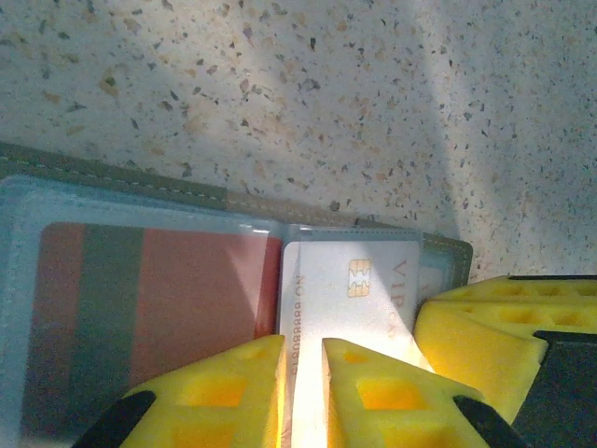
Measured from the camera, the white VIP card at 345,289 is 10 cm away.
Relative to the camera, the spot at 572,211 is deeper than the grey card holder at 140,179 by 10 cm.
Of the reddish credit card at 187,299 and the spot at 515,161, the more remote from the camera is the spot at 515,161.
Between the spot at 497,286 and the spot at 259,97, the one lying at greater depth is the spot at 497,286.
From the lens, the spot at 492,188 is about 15 cm away.
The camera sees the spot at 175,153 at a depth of 9 cm.
